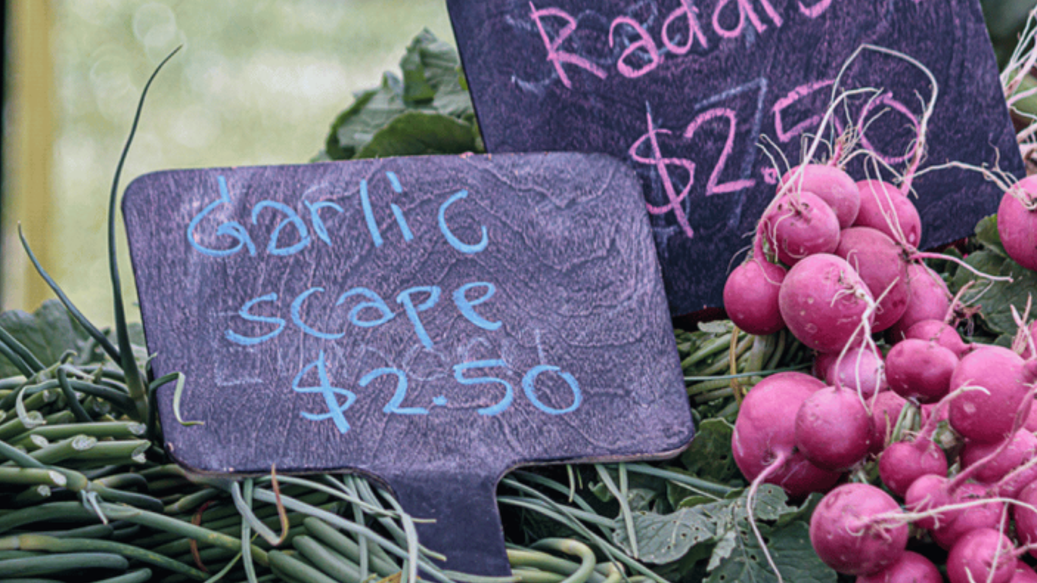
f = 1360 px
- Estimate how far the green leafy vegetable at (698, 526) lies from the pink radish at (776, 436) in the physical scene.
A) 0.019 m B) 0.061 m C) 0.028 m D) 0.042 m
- D
